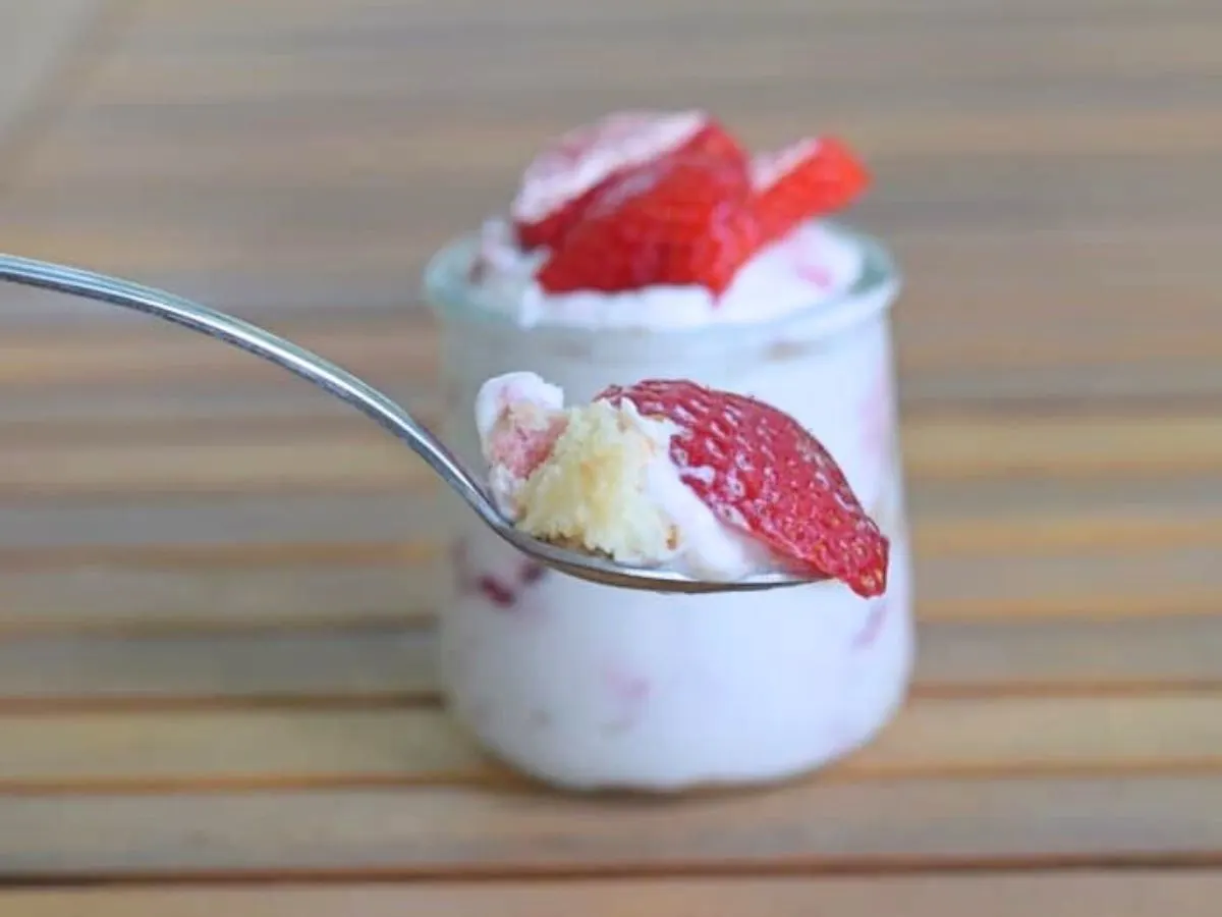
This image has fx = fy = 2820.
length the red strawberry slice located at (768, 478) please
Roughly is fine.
Approx. 4 centimeters
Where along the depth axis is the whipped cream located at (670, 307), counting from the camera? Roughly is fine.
Approx. 40 centimeters
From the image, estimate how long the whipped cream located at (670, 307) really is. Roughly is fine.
Approx. 6 centimeters
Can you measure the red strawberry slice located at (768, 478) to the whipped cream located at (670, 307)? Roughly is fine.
Approx. 4 centimeters
